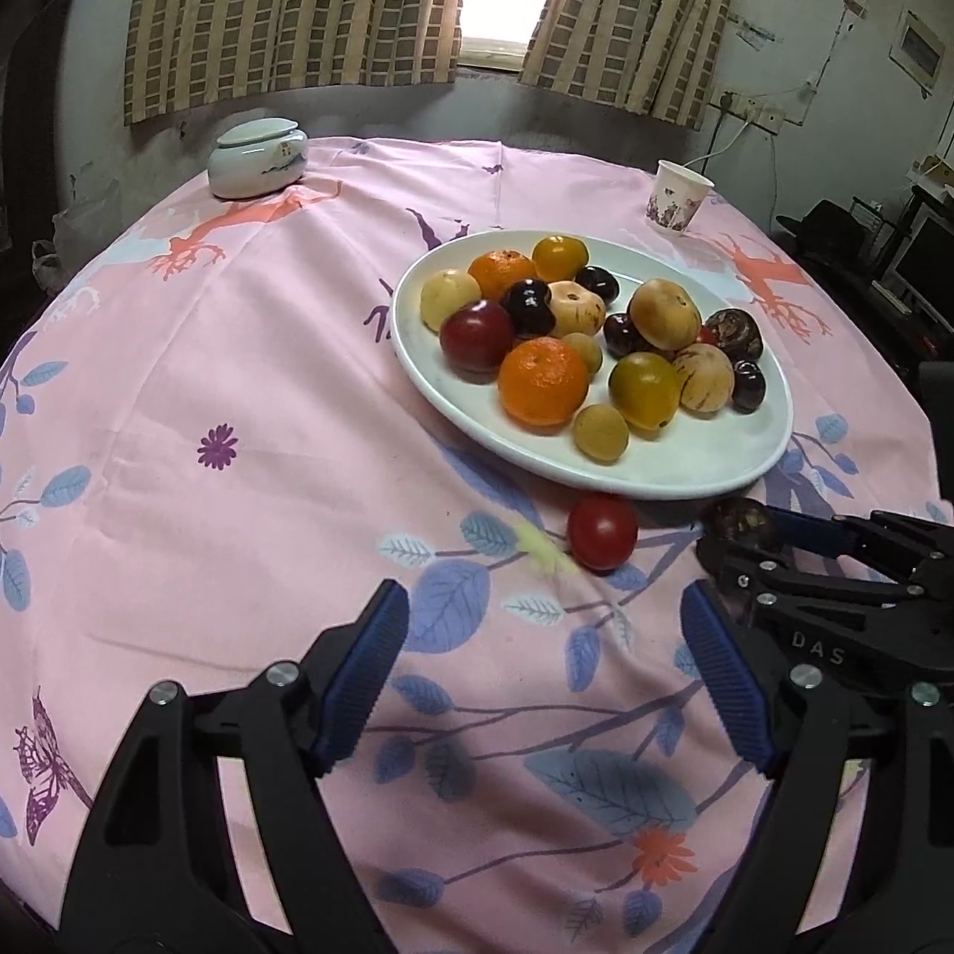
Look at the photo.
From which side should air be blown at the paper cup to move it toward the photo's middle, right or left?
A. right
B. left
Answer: A
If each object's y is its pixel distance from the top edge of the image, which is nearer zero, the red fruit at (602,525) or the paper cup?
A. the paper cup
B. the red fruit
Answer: A
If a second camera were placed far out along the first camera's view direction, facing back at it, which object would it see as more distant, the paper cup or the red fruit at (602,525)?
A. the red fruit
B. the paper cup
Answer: A
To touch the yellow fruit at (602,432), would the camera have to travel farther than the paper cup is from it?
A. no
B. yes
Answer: A
